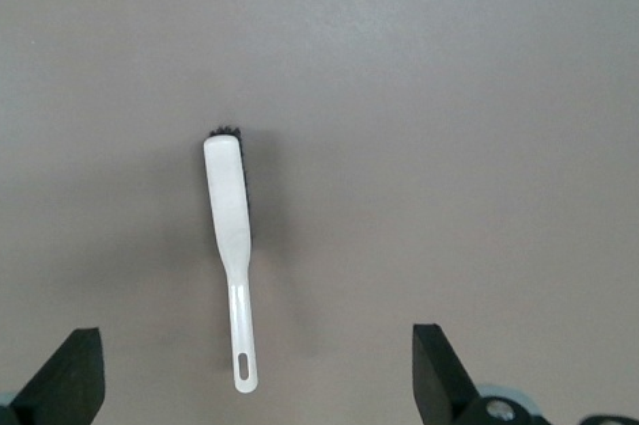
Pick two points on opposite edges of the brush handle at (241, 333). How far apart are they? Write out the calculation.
Physical span ≈ 11.8 cm
Opposite edges: (237, 279), (247, 392)
Span in the image = sqrt((247 - 237)^2 + (392 - 279)^2) = 113 px
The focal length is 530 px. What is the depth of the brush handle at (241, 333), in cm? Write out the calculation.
Distance = focal length * physical span / span in the image = 530 * 11.8 / 113 = 55.3 cm
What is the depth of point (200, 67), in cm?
59.6
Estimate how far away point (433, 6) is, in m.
0.585
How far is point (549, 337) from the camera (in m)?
0.640
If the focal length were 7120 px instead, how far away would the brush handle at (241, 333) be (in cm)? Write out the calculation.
Distance = focal length * physical span / span in the image = 7120 * 11.8 / 113 = 743.5 cm
